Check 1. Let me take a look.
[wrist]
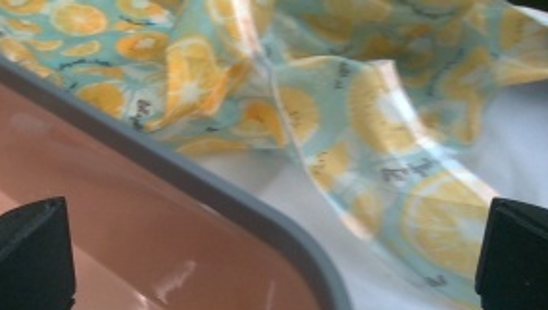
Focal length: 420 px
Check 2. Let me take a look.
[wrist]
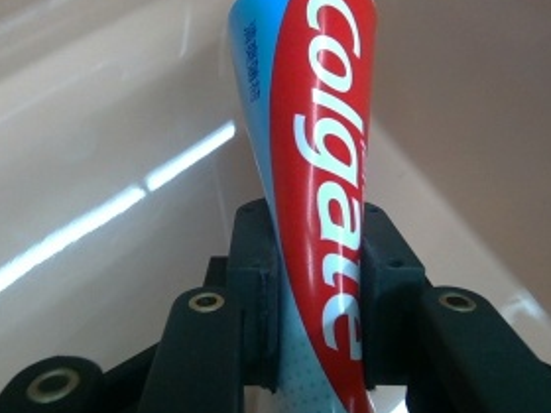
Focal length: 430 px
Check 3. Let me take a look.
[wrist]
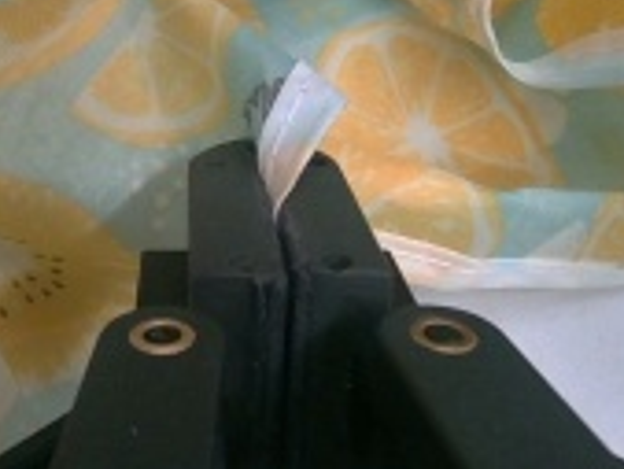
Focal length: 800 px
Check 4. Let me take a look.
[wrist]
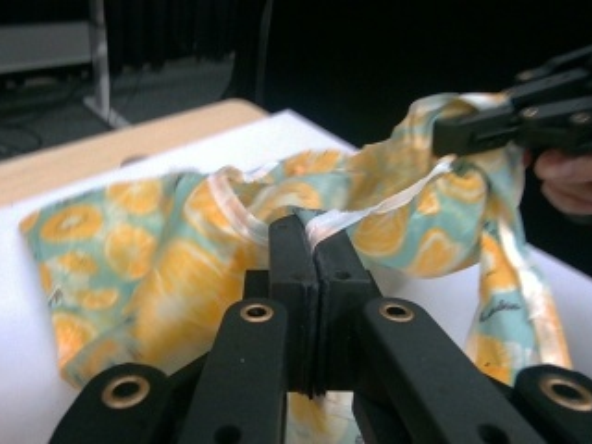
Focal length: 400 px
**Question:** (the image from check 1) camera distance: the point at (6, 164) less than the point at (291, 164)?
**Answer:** Yes.

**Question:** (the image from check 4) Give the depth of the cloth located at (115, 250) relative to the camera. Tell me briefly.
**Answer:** The cloth located at (115, 250) sits 30.2 cm from the camera.

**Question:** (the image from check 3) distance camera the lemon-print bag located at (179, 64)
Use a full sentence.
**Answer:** The camera sees the lemon-print bag located at (179, 64) at a depth of 11.9 cm.

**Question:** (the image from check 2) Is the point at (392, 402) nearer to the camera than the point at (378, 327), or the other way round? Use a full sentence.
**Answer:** The nearer to the camera, of the point at (378, 327) and the point at (392, 402), is the point at (378, 327).

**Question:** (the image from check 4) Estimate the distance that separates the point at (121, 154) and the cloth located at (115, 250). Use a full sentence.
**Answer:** The straight-line distance between the point at (121, 154) and the cloth located at (115, 250) is 18.1 cm.

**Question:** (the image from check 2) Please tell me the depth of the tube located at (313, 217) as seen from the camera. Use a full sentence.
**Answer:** In camera coordinates, the tube located at (313, 217) has a depth of 8.4 cm.

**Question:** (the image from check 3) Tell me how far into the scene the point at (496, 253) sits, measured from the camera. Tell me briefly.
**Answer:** The point at (496, 253) is at a depth of 15.3 cm.

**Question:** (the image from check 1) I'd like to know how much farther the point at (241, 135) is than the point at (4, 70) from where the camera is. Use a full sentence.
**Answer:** From the viewpoint, the point at (241, 135) is farther than the point at (4, 70) by approximately 11.1 cm.

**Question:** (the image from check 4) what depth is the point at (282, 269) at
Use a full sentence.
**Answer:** The z-distance from the camera to the point at (282, 269) is 8.5 cm.

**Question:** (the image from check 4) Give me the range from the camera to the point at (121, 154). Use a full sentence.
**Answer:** The z-distance from the camera to the point at (121, 154) is 44.2 cm.

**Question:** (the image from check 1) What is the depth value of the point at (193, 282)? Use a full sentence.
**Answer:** The estimated depth of the point at (193, 282) from the camera is 16.0 cm.

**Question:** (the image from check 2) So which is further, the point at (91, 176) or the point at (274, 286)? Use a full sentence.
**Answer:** Between the point at (91, 176) and the point at (274, 286), the more distant from the lens is the point at (91, 176).

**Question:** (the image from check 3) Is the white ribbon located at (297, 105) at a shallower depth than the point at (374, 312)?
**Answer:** No.

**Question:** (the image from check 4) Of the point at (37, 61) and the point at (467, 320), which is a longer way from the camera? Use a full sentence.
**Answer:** Between the point at (37, 61) and the point at (467, 320), the more distant from the lens is the point at (37, 61).

